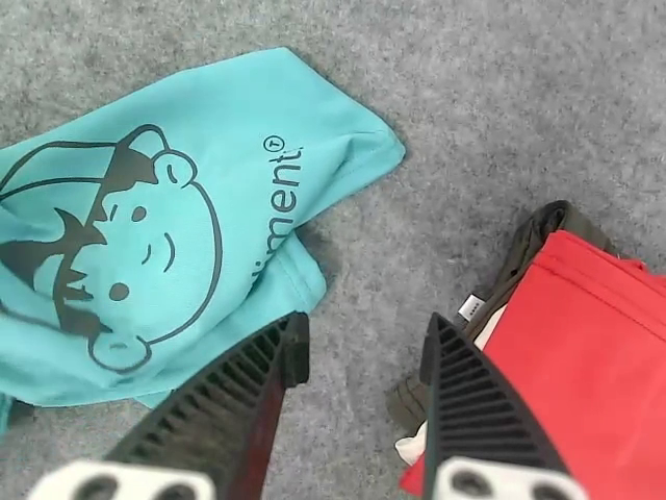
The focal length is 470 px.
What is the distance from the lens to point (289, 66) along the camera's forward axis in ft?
0.854

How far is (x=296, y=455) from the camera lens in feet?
0.925

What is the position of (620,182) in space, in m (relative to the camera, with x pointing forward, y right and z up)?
(0.293, 0.173, 0.042)

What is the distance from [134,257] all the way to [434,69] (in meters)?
0.202

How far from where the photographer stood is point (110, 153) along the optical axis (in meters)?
0.254

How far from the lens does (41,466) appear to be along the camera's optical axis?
0.269m

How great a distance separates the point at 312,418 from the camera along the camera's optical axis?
0.282 metres

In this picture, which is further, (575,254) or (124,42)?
(124,42)

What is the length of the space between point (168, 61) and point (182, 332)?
0.494ft

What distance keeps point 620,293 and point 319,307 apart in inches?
6.13

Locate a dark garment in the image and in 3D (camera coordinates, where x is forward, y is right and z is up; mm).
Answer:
(524,245), at (272, 105, 3)

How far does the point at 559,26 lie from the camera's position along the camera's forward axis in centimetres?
28.6

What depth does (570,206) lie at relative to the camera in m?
0.269

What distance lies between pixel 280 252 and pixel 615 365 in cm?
17.9

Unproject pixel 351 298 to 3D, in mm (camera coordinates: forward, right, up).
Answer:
(280, 5, -29)

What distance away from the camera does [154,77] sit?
0.863 feet

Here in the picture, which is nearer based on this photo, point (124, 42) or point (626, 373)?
point (626, 373)
